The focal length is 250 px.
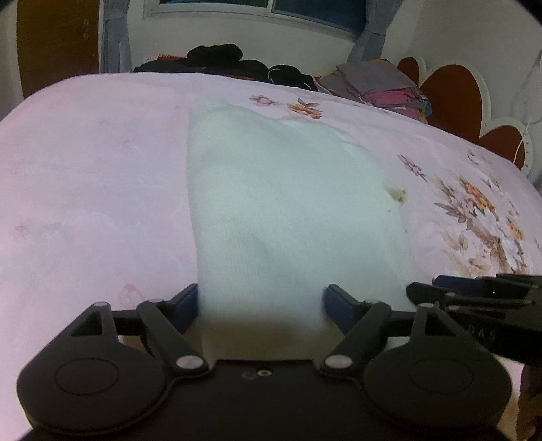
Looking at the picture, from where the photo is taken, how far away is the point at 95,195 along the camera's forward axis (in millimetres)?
185

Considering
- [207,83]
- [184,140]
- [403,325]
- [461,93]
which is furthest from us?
[461,93]

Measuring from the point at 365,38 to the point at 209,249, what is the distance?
6.805 feet

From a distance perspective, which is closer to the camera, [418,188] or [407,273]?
[407,273]

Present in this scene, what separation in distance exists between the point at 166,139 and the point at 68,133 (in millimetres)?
146

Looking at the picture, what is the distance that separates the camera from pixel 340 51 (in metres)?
1.527

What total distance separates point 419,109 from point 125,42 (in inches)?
77.56

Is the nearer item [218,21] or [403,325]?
[403,325]

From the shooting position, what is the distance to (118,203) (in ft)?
0.612

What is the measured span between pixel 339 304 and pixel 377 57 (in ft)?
7.040

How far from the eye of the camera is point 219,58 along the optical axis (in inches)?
43.01

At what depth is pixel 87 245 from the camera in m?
0.154

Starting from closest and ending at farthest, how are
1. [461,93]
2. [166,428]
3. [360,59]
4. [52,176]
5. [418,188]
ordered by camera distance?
[166,428], [52,176], [418,188], [461,93], [360,59]

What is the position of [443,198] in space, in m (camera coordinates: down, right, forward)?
(-0.046, 0.270, 0.312)

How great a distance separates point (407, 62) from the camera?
1439 millimetres

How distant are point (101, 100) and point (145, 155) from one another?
200 millimetres

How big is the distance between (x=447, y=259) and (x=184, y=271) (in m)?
0.264

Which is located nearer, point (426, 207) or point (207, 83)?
point (426, 207)

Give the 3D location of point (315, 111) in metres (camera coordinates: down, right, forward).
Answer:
(-0.206, 0.087, 0.401)

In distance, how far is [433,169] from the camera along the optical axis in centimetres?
37.3

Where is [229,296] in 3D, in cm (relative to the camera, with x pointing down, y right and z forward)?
(3.7, -2.0, 13.3)

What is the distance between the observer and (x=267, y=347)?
0.129 meters

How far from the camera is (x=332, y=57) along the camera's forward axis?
5.124 feet
